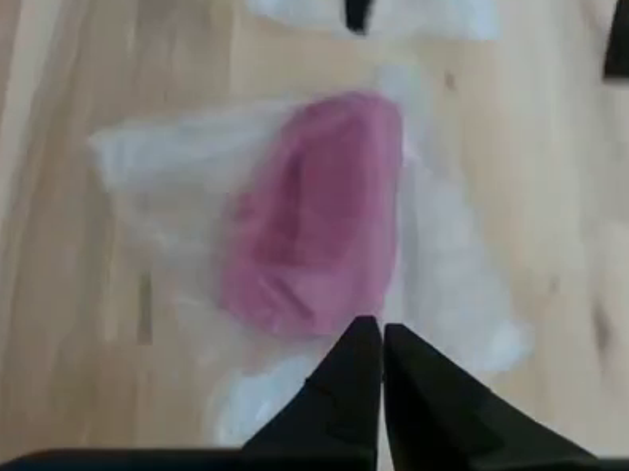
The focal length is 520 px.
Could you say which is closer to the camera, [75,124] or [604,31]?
[75,124]

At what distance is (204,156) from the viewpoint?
22.5 cm

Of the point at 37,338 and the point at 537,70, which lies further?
the point at 537,70

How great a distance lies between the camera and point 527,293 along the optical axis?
10.83 inches

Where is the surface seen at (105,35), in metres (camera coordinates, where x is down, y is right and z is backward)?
(-0.084, -0.088, -0.222)

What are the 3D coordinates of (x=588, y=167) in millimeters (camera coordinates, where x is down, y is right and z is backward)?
(-43, 174, -321)

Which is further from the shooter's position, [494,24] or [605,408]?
[494,24]

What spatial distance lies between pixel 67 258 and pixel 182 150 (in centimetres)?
6.4

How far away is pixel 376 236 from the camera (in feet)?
0.758

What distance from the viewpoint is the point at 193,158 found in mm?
222

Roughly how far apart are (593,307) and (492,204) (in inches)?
3.44

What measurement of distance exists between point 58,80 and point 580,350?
0.289 meters

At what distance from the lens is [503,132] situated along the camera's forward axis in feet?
0.982

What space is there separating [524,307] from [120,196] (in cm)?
20.8

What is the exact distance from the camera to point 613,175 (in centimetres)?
32.9

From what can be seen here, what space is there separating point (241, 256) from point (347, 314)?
51 millimetres

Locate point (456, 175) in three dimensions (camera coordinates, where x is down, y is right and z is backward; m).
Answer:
(-0.032, 0.077, -0.276)

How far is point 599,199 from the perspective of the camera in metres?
0.317

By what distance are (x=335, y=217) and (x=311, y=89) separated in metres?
0.071

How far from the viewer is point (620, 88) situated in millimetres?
356

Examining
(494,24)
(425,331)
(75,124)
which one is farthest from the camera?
(494,24)

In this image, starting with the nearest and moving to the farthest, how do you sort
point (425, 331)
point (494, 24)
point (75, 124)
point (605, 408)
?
point (75, 124) → point (425, 331) → point (605, 408) → point (494, 24)

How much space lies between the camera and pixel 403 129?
27.1cm
